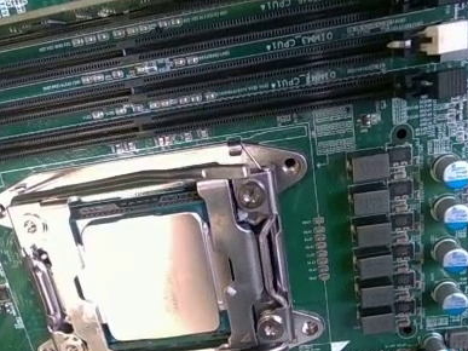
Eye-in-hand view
Does the cpu fit in 0.1 m of space side to side? Answer yes or no. -> yes
What is the depth value of the metal-framed socket? (in m) -> Close to 0.141 m.
